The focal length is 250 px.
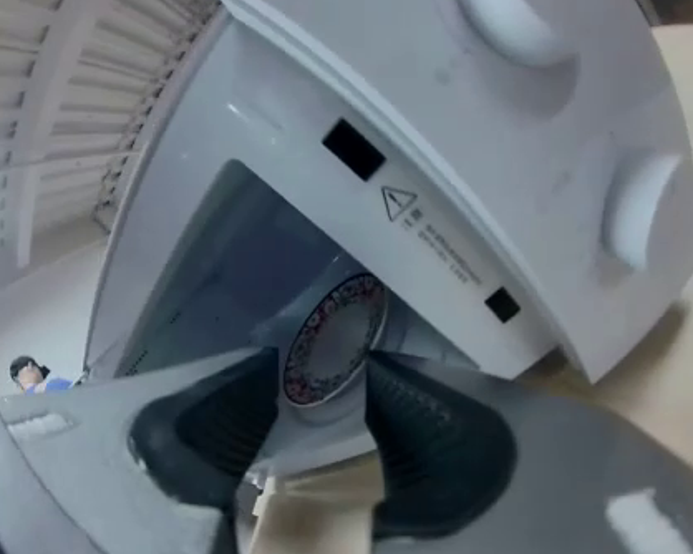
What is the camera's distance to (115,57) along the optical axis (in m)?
1.017

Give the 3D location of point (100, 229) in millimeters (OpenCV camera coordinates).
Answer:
(-3038, -465, 2220)

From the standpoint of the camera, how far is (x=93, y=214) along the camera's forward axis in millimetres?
2169

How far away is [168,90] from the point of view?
74.00 inches

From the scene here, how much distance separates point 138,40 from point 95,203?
79.50 inches

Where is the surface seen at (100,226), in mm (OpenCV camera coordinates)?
(-3068, -512, 2235)

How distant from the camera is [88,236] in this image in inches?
80.66

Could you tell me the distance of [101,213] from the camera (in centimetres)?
223.9

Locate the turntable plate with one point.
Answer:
(327, 334)

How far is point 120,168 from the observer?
2114mm

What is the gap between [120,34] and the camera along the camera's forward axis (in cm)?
88.4

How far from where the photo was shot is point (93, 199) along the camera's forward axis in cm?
202.3

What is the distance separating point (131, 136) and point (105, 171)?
0.515 metres
